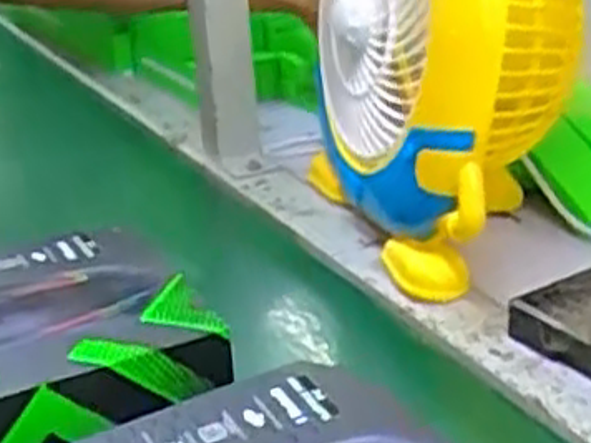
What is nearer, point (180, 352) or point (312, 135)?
point (180, 352)

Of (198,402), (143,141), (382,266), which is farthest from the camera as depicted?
(143,141)

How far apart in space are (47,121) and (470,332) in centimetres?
47.8

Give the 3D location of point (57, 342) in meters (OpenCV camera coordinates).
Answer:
(-0.111, 0.056, 0.513)

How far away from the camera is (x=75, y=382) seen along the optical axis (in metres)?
0.50

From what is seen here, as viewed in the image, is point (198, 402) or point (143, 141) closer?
point (198, 402)

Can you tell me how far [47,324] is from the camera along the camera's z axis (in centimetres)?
53.4

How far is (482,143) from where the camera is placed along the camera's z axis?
60.4cm

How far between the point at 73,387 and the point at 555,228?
36.2 centimetres

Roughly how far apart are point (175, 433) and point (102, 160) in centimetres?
52.7

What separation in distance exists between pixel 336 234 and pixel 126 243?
0.18 m

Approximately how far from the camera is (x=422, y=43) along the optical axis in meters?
0.63

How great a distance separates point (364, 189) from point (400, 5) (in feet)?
0.41

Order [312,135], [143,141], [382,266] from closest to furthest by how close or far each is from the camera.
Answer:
1. [382,266]
2. [312,135]
3. [143,141]

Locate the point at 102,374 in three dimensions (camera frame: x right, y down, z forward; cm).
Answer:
(-8.9, 7.0, 50.5)

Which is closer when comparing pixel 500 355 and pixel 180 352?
pixel 180 352

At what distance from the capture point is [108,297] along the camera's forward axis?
56.4cm

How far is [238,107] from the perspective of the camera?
98.3cm

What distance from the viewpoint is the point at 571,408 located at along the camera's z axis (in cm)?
53.3

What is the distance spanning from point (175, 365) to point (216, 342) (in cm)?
2.3

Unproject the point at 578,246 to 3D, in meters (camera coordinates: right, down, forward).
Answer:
(0.186, 0.017, 0.703)

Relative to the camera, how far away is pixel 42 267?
593 mm

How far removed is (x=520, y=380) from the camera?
561mm
